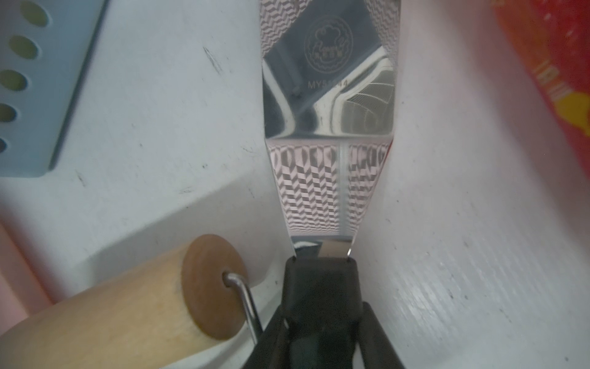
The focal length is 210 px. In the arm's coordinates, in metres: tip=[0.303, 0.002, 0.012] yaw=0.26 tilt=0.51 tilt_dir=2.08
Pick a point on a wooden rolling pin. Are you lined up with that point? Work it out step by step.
Wooden rolling pin: at (127, 313)
Where the gripper would land: (316, 310)
Offset right in the picture ≈ -0.071 m
Offset up in the picture ≈ 0.006 m
Picture right, in the arm's axes = (cos(yaw), sin(yaw)) = (cos(0.26), sin(0.26)) = (0.966, 0.257)
Picture up, in the arm's axes = (-sin(yaw), cos(yaw)) = (-0.257, 0.966)
Move = offset right * picture right + offset up * picture up = -0.071 * (0.966, 0.257) + 0.006 * (-0.257, 0.966) = (-0.070, -0.012) m
Target = tip + move = (0.303, 0.002) + (-0.070, -0.012) = (0.233, -0.010) m
Distance to move = sqrt((-0.070)^2 + (-0.012)^2) = 0.071 m
Lined up (within 0.02 m)? 0.071 >= 0.02, so no
